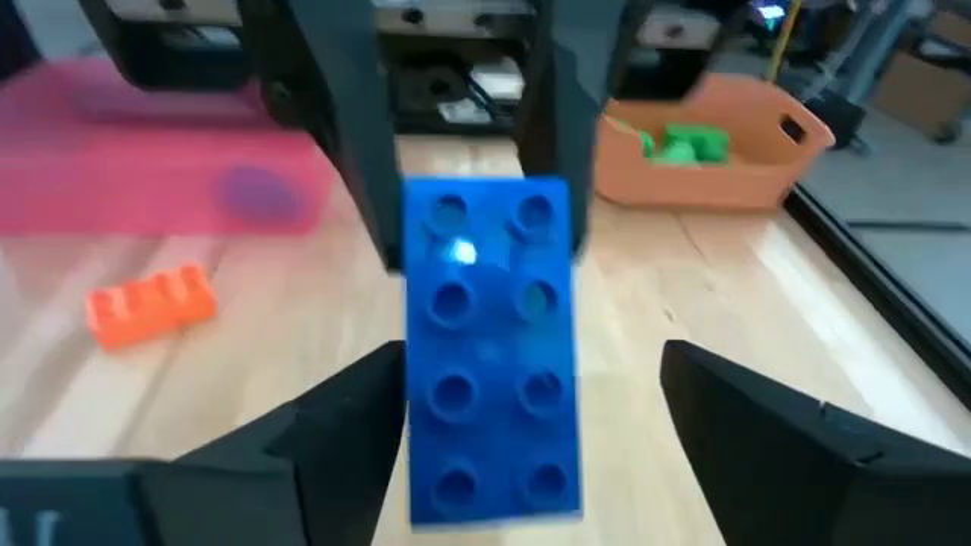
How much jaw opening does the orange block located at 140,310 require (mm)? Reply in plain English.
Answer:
To fit around the orange block located at 140,310, the fingers should spread 36 millimetres.
